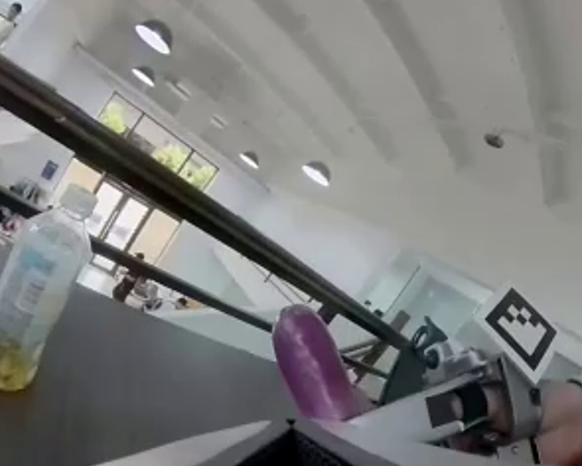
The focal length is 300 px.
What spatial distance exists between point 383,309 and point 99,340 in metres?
5.814

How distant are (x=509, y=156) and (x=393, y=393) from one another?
3.792m

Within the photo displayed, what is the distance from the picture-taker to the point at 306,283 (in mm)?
925

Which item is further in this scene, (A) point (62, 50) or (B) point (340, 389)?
(A) point (62, 50)

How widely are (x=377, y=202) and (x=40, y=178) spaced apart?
7.746 m

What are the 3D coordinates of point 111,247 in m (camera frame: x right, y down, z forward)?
(-0.418, 0.027, 0.632)

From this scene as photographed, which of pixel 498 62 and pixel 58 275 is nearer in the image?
pixel 58 275

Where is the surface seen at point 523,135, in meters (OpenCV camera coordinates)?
(2.550, -1.146, 2.755)

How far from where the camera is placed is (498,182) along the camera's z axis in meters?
3.963

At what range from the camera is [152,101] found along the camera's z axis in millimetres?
6716

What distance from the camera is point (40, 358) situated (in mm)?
289

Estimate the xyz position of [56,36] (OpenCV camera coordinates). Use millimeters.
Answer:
(-4397, -3868, 4308)

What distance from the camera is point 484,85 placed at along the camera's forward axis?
2.893m

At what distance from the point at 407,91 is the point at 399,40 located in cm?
91.3

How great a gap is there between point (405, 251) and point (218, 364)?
4.759 meters

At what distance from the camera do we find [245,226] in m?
0.770

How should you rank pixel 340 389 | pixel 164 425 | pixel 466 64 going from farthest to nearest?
pixel 466 64 > pixel 164 425 > pixel 340 389

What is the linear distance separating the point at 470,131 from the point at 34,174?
879.5cm

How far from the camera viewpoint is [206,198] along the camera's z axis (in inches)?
27.48

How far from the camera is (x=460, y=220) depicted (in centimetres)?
424.2

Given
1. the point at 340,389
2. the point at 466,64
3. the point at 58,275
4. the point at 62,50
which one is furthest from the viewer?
the point at 62,50

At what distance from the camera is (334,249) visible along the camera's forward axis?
19.221 ft

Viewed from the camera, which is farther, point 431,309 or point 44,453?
point 431,309
